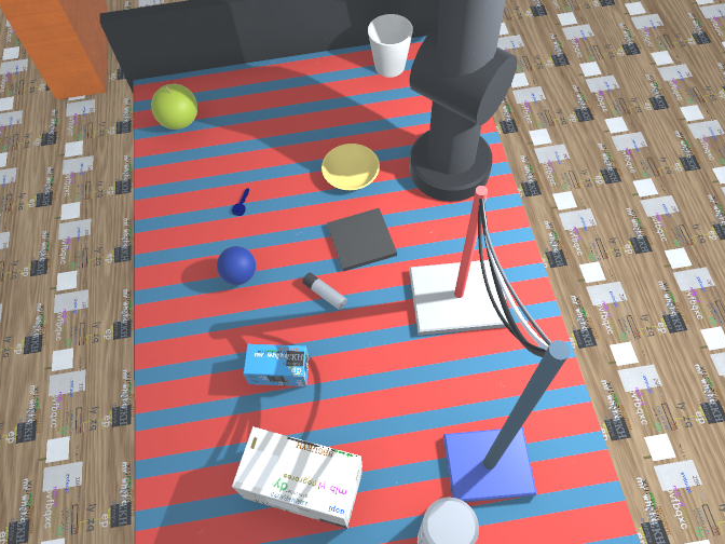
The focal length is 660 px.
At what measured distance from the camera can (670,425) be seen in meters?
1.673

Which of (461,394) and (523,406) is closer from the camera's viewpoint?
(523,406)

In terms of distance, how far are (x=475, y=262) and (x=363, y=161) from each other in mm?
239

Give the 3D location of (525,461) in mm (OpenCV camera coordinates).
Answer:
(190, 220, 774)

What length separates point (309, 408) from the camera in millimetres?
826

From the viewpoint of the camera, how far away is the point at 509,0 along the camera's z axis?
2.428m

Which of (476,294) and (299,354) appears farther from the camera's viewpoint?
(476,294)

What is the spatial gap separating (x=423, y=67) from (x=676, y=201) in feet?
4.819

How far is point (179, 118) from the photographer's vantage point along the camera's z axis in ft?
3.308

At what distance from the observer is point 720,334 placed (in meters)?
1.786

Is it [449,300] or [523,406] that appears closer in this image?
[523,406]

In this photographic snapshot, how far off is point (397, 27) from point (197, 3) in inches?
12.35

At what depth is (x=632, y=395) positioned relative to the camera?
1.712 m

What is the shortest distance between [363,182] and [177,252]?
0.288 meters

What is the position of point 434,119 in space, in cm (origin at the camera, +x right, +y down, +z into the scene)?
(9.5, -20.2, 87.7)

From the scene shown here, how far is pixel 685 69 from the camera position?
224.0 centimetres

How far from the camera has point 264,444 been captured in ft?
2.404

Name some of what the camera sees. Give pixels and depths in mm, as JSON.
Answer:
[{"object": "box", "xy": [276, 365], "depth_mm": 812}, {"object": "tile", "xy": [361, 239], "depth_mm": 931}, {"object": "ball", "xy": [236, 266], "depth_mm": 871}, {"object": "cup", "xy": [390, 32], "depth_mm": 1075}]
